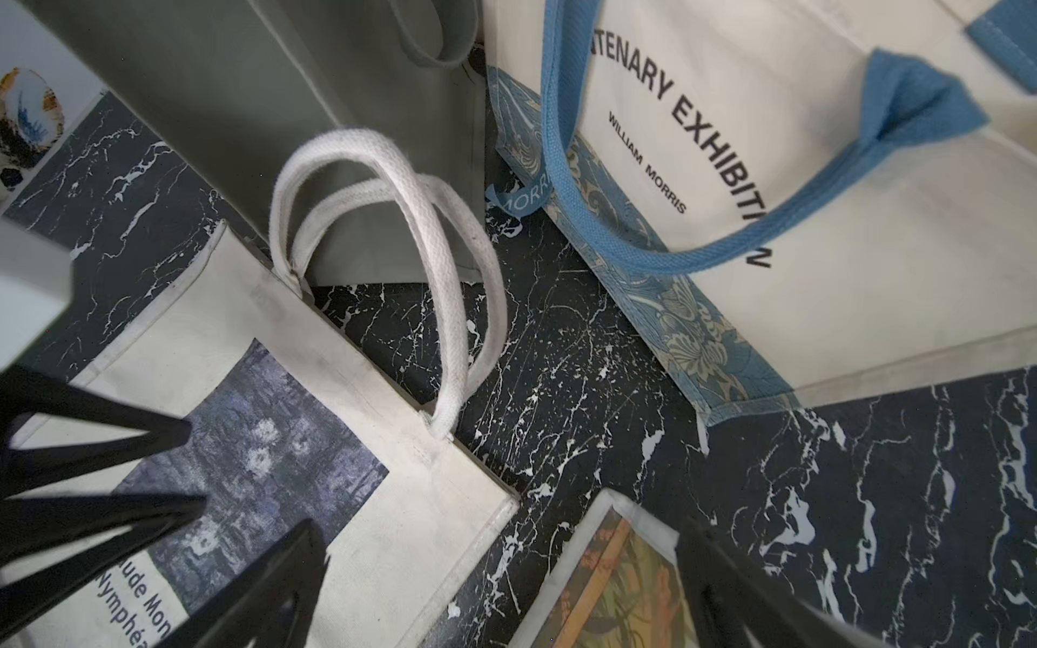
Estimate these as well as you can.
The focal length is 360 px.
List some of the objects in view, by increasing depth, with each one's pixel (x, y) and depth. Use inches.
- white blue-handled tote bag: [789, 211], 6.2 in
- white Monet tote bag: [291, 422], 12.2 in

